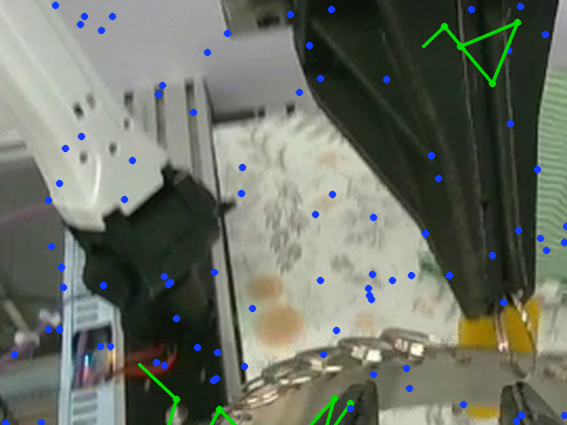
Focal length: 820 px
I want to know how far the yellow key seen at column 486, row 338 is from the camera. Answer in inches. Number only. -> 7.6
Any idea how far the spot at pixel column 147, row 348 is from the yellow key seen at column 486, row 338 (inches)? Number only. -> 18.5
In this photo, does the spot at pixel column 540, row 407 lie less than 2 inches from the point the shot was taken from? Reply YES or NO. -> NO
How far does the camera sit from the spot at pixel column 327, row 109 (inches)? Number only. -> 8.4
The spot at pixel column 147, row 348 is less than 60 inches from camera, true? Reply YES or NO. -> YES
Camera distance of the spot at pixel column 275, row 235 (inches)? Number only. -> 28.0
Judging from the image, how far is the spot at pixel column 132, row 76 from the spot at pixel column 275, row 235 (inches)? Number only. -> 10.1
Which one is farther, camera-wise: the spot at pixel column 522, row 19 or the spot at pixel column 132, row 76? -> spot at pixel column 132, row 76
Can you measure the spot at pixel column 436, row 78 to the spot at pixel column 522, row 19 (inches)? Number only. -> 0.8
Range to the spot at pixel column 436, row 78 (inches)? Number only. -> 6.5
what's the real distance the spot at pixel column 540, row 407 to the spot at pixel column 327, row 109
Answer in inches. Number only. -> 4.4
